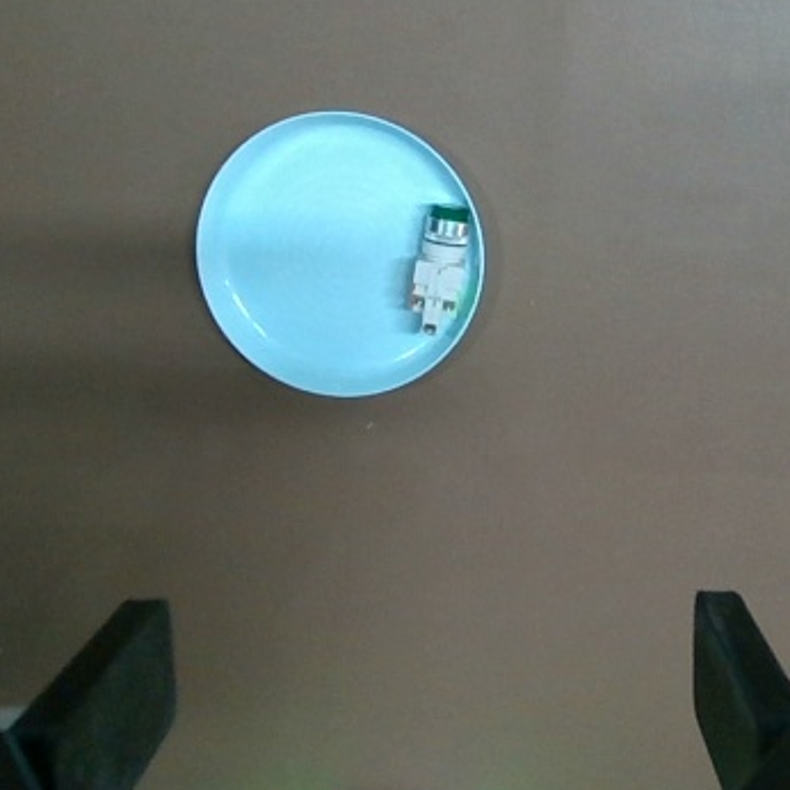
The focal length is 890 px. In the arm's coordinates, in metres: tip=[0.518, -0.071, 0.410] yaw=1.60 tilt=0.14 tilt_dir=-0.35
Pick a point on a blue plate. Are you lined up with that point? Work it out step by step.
Blue plate: at (311, 220)
Spot straight below the gripper: (512, 234)
Gap right in the image ≈ -0.131 m
Gap up in the image ≈ 0.011 m
Image right, in the arm's axes = (cos(yaw), sin(yaw)) = (cos(1.60), sin(1.60)) = (-0.029, 1.000)
Image up, in the arm's axes = (-sin(yaw), cos(yaw)) = (-1.000, -0.029)
Move = gap right × image right + gap up × image up = -0.131 × (-0.029, 1.000) + 0.011 × (-1.000, -0.029) = (-0.007, -0.131) m
New position = tip + move = (0.518, -0.071) + (-0.007, -0.131) = (0.511, -0.202) m
Distance to move = √((-0.007)² + (-0.131)²) = 0.131 m
Lined up (within 0.02 m)? 0.131 ≥ 0.02, so no
